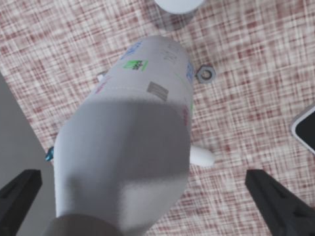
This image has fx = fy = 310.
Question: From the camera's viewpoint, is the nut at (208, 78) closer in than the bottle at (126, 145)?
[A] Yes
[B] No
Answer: B

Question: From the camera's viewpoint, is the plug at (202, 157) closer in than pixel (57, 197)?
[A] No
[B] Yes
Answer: A

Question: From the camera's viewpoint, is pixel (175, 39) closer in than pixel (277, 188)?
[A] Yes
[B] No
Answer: B

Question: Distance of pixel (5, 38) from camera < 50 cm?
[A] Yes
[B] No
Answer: A

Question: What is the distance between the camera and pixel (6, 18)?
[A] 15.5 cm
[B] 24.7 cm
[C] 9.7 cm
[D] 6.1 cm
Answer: B

